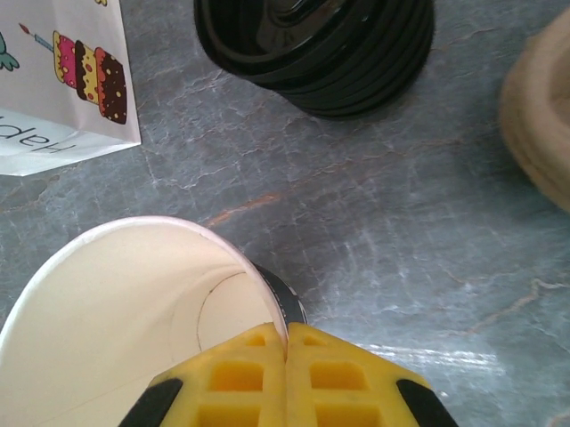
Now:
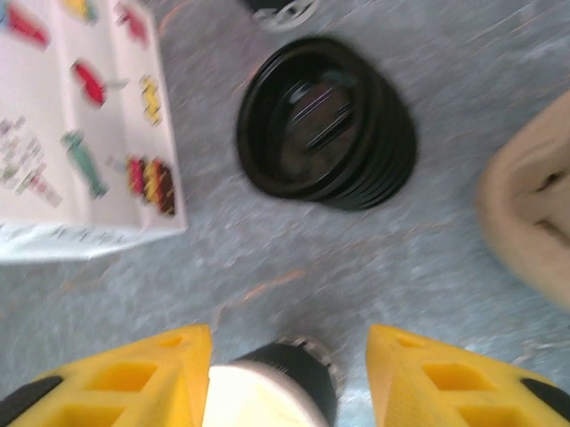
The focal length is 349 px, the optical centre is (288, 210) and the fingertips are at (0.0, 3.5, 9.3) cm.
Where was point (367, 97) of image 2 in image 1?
out of view
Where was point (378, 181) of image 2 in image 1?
[377, 68]
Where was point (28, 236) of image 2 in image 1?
out of view
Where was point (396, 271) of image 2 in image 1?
[390, 197]
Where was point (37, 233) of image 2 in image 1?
out of view
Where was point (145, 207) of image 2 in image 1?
[82, 104]
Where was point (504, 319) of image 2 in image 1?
[510, 256]
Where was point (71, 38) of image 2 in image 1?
out of view
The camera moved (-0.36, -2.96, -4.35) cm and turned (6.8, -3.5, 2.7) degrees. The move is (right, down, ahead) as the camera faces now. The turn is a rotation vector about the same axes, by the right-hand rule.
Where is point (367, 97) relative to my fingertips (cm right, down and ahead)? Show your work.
Same point in image 1: out of view, so can't triangulate
Depth by eye: about 17.8 cm
Right of the camera = (x - centre x) * depth / focal length = (367 - 288) * 17.8 / 349 = 4.0 cm
Down from the camera = (y - centre y) * depth / focal length = (97 - 210) * 17.8 / 349 = -5.8 cm
From the fingertips = (right, down, depth) - fingertips = (4.0, -5.8, 17.8) - (0.0, 3.5, 9.3) = (4.0, -9.3, 8.5) cm
Is that point where the fingertips would close? no
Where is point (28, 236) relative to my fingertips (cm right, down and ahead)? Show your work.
Same point in image 1: out of view, so can't triangulate
Depth by eye: about 19.4 cm
Right of the camera: about -14.7 cm
Down from the camera: about 1.4 cm
From the fingertips = (right, down, depth) - fingertips = (-14.7, 1.4, 19.4) - (0.0, 3.5, 9.3) = (-14.7, -2.1, 10.1) cm
Is that point where the fingertips would close? no
